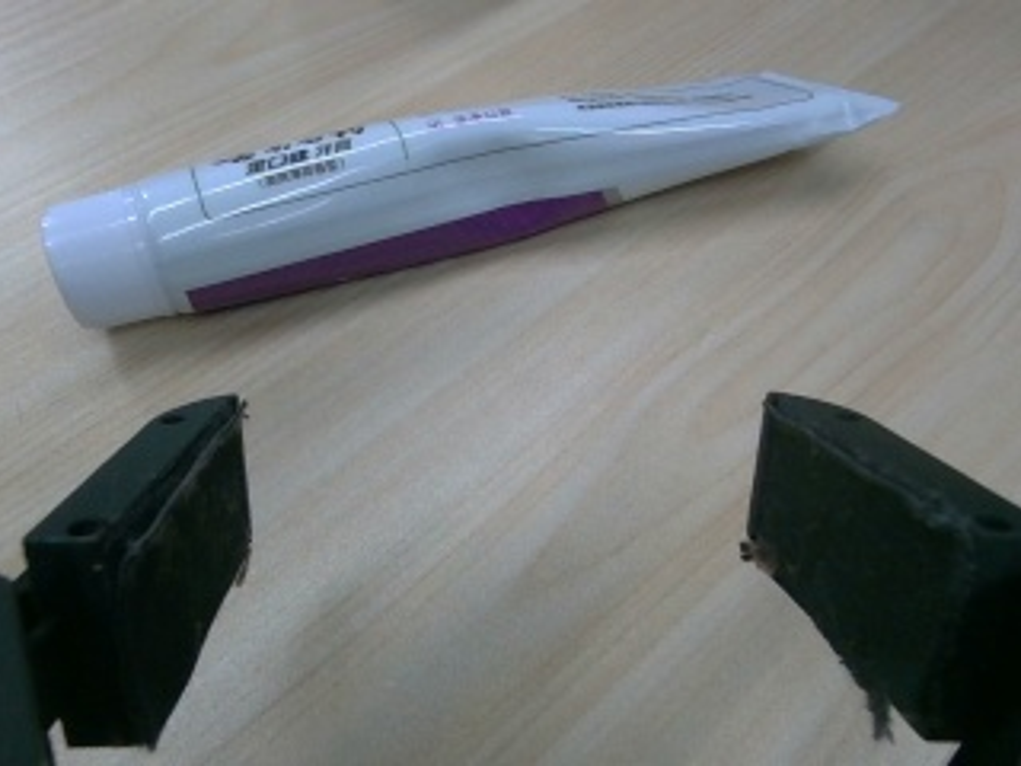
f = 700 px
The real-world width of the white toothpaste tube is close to 3.1 cm.
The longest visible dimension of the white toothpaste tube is 18.9 cm.
